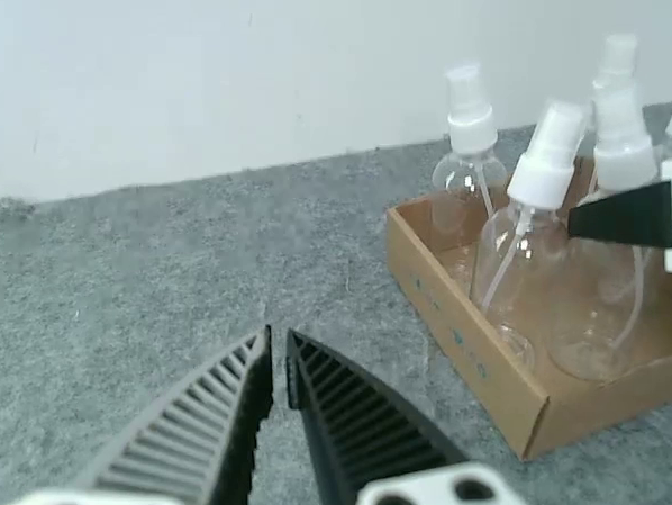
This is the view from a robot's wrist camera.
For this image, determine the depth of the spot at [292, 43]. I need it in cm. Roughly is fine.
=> About 43 cm.
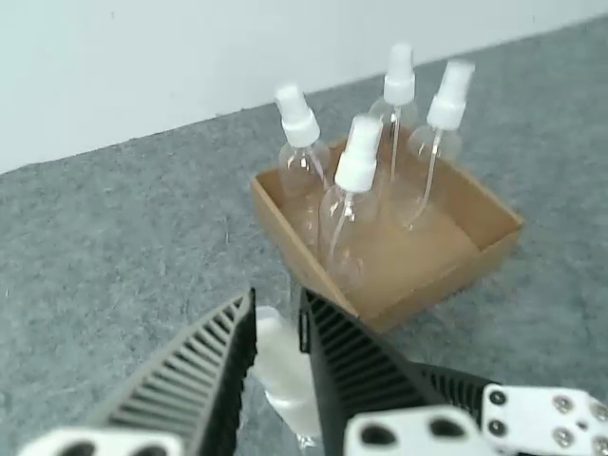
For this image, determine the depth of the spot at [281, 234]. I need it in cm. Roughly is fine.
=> About 33 cm.
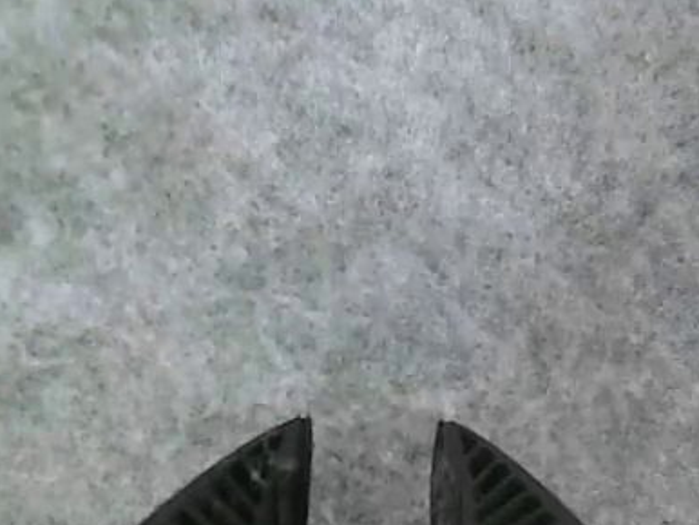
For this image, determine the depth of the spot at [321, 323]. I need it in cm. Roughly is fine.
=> About 14 cm.
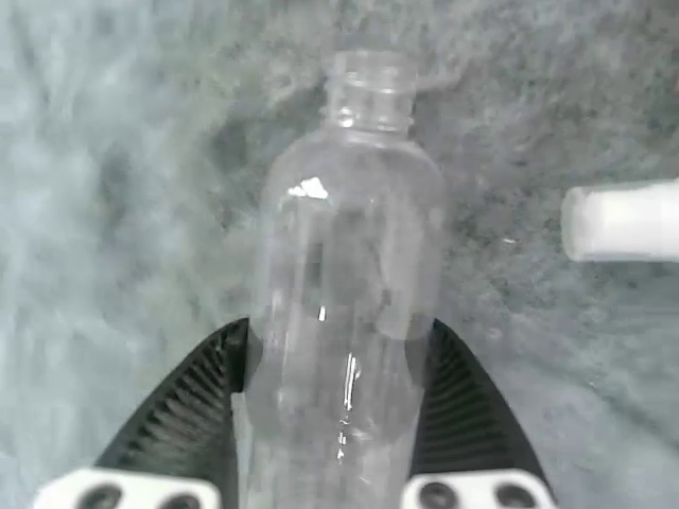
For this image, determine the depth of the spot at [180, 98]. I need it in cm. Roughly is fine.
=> About 14 cm.
